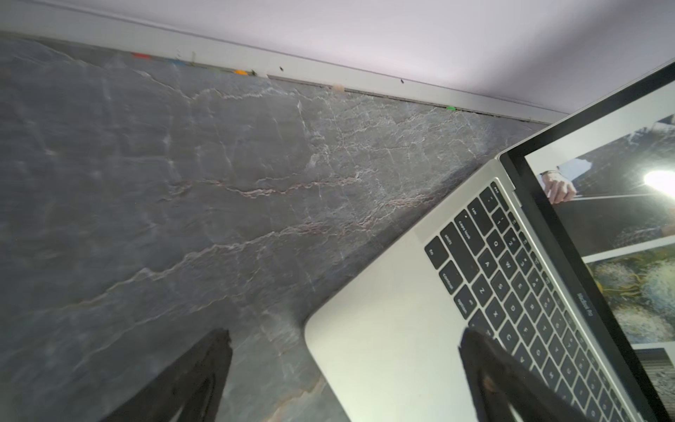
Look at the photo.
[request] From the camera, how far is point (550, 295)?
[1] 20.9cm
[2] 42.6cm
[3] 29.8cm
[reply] 1
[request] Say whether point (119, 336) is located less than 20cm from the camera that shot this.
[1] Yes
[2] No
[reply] 1
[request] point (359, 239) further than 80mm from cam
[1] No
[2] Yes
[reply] 2
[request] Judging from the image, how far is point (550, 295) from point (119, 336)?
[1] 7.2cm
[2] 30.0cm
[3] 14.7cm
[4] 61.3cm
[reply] 2
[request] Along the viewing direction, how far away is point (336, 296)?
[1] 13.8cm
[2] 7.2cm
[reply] 1
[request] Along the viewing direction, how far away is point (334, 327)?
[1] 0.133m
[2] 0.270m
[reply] 1
